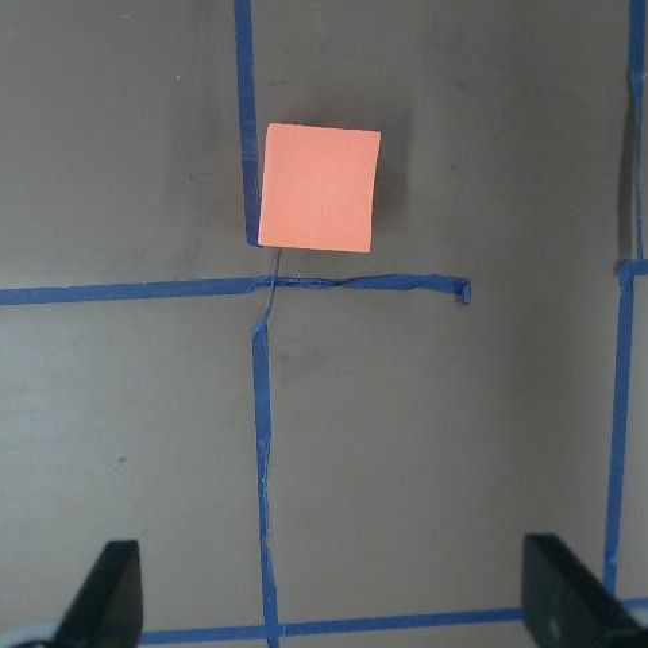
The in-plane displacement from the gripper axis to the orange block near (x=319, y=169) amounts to 0.006 metres to the right and 0.121 metres up.
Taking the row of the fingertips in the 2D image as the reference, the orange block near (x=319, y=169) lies above it.
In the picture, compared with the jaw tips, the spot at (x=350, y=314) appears higher.
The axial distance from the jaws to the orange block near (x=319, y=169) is 0.177 metres.
